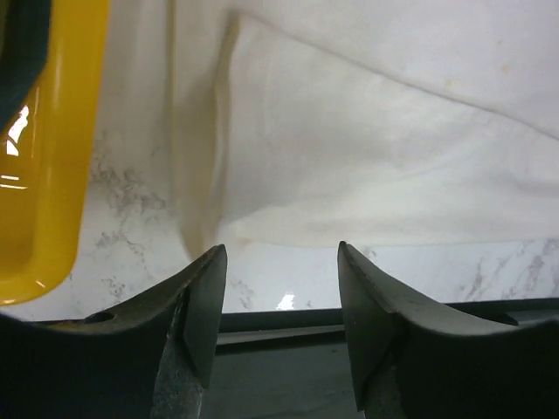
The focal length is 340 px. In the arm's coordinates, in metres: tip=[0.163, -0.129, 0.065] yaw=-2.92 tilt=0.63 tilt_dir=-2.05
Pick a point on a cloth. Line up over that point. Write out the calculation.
Cloth: pixel (480, 54)
Going straight down, the gripper lands at: (239, 208)
Offset right in the image: about 0.167 m
Offset up in the image: about 0.080 m
Image right, in the arm's axes = (cos(yaw), sin(yaw)) = (cos(-2.92), sin(-2.92)) = (-0.976, -0.220)
Image up, in the arm's axes = (-sin(yaw), cos(yaw)) = (0.220, -0.976)
Move = offset right * image right + offset up * image up = 0.167 * (-0.976, -0.220) + 0.080 * (0.220, -0.976) = (-0.145, -0.115) m
Target = tip + move = (0.163, -0.129) + (-0.145, -0.115) = (0.018, -0.244) m
Length of the move = sqrt((-0.145)^2 + (-0.115)^2) = 0.185 m
Lined up to begin with (within 0.02 m)? 0.185 >= 0.02, so no
